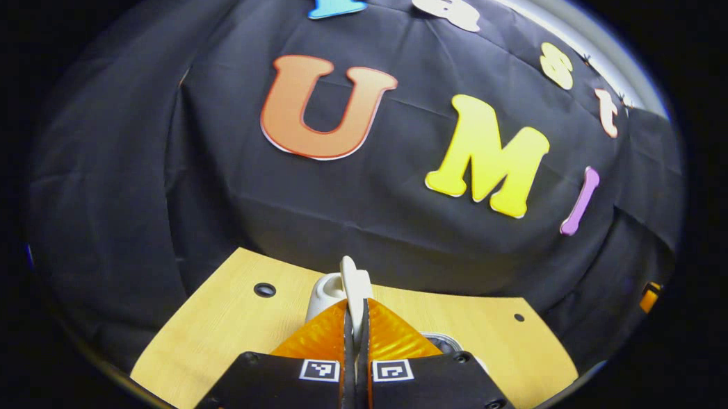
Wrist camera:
* **the table near (x=218, y=328) range from camera:** 27.9 cm
* **depth to the point at (x=494, y=179):** 50.4 cm
* **distance from the point at (x=200, y=260) to the table near (x=218, y=328):** 38.3 cm
* **distance from the point at (x=397, y=275) to the point at (x=306, y=230):** 28.2 cm
* **viewer distance to the point at (x=200, y=260):** 55.3 cm
* **the point at (x=418, y=215) to the point at (x=494, y=179) dist:** 23.5 cm
* **the point at (x=306, y=230) z distance from camera:** 53.7 cm
* **the point at (x=418, y=215) distance to camera:** 53.0 cm
